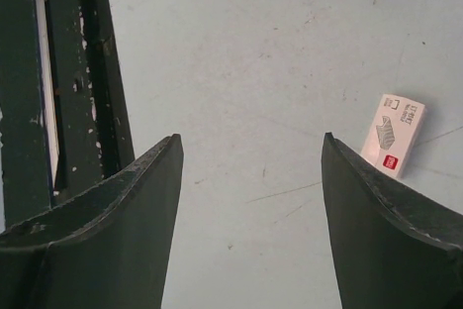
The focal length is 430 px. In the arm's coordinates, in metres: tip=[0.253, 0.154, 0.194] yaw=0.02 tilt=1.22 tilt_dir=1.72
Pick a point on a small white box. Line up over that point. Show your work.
Small white box: pixel (395, 134)
Spot straight below the gripper: (335, 191)
Offset right in the picture ≈ 0.046 m
Offset up in the picture ≈ 0.036 m
Picture right, in the arm's axes = (cos(yaw), sin(yaw)) = (cos(0.02), sin(0.02)) = (1.000, 0.020)
Picture up, in the arm's axes = (-sin(yaw), cos(yaw)) = (-0.020, 1.000)
Move = offset right * picture right + offset up * picture up = 0.046 * (1.000, 0.020) + 0.036 * (-0.020, 1.000) = (0.045, 0.037) m
New position = tip + move = (0.253, 0.154) + (0.045, 0.037) = (0.298, 0.191) m
Distance to move = sqrt(0.045^2 + 0.037^2) = 0.058 m
Already lined up (within 0.02 m)? 0.058 >= 0.02, so no
